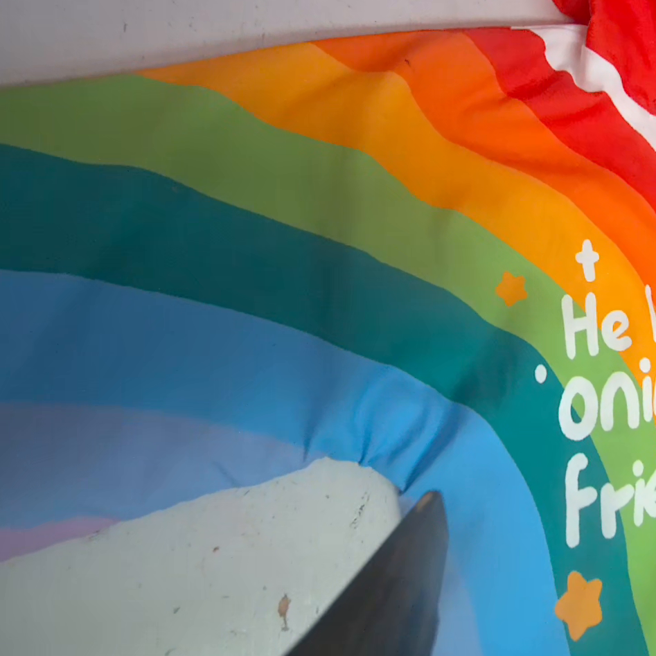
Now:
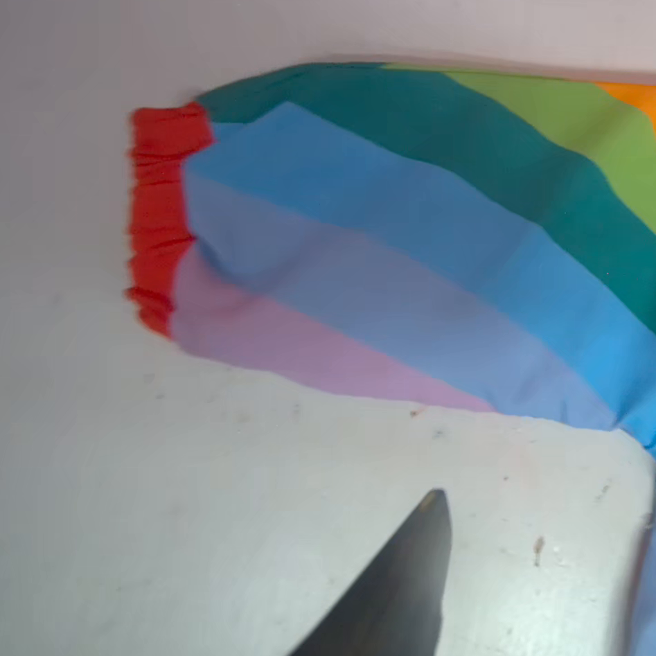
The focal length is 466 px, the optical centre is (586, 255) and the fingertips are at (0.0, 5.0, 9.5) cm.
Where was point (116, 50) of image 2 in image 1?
out of view
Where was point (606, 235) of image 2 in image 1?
[212, 250]
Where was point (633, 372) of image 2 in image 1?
[309, 390]
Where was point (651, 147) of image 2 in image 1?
[249, 128]
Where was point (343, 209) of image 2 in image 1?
out of view
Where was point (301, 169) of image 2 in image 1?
out of view
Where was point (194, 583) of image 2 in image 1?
out of view
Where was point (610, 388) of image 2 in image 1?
[286, 422]
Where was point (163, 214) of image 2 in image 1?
out of view
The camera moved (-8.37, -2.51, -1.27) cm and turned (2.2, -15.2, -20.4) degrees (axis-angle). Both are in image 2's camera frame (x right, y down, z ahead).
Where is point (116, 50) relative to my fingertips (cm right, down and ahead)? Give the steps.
In image 1: out of view, so can't triangulate
Estimated depth ~ 17.1 cm
Right of the camera ~ -17.4 cm
Down from the camera ~ -7.1 cm
Offset = (right, down, depth) - fingertips = (-17.4, -7.1, 17.1) - (0.0, 5.0, 9.5) = (-17.4, -12.1, 7.6) cm
Is that point where the fingertips would close? no
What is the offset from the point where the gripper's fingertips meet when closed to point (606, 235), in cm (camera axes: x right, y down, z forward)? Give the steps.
In image 1: (212, 250)
Lens distortion: small
With the camera's turn undone = (212, 250) rotated by (-2.2, 15.2, 20.4) degrees = (399, 176)
Disparity in x = 399 - 606 = -207 px
Pixels from centre = 399 - 586 = -187 px
Depth = (focal length * move right - pixels from centre * move ahead) / disparity = (466 * (-8.37) - (-187) * (-1.27)) / (-207) = (-3900.42 - 237.49) / (-207) = -4137.91 / (-207) = 20.0 cm
Right of the camera = (x - centre x) * depth / focal length = (606 - 586) * 20.0 / 466 = 0.9 cm
Down from the camera = (y - centre y) * depth / focal length = (235 - 255) * 20.0 / 466 = -0.9 cm
Offset = (right, down, depth) - fingertips = (0.9, -0.9, 20.0) - (0.0, 5.0, 9.5) = (0.9, -5.9, 10.5) cm
Is that point where the fingertips would close? no
